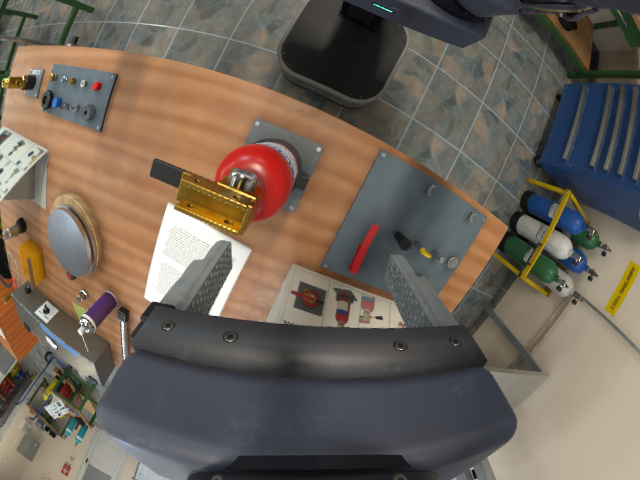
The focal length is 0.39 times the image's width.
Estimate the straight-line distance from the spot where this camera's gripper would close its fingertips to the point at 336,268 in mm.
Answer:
374

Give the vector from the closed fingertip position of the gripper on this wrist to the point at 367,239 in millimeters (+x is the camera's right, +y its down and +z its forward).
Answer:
(99, -15, 321)

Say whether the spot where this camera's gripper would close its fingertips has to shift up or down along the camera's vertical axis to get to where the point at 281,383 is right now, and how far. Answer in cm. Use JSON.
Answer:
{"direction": "down", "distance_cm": 2.0}

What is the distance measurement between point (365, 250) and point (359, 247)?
14mm

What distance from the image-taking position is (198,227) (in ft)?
1.601

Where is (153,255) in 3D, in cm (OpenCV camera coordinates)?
(-39.9, 3.7, 51.0)

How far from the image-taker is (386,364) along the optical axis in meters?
0.062

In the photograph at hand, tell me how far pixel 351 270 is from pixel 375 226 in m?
0.109

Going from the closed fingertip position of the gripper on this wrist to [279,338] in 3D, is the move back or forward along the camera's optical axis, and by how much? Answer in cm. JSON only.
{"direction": "back", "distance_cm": 9.5}

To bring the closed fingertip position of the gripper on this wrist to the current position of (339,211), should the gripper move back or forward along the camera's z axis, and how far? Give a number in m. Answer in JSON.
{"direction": "forward", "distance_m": 0.328}

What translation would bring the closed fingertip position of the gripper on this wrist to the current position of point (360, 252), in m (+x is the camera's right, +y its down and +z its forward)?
(0.088, 0.011, 0.337)

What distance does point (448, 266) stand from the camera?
53.1 cm

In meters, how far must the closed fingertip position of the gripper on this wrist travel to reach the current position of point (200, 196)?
0.102

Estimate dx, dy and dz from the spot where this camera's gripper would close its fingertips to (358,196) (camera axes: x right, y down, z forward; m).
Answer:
(0.080, -0.097, 0.310)

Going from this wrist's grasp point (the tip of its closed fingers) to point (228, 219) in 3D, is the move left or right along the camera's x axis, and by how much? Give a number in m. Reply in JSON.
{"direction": "left", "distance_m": 0.065}

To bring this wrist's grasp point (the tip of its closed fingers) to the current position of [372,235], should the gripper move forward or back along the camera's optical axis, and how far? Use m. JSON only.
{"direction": "forward", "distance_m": 0.315}

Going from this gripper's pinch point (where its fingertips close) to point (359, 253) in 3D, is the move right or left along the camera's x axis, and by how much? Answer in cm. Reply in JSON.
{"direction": "right", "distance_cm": 8.6}

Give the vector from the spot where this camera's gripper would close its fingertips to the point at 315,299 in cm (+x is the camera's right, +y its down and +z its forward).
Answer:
(-0.3, 10.7, 33.7)

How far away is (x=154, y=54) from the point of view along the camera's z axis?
910mm
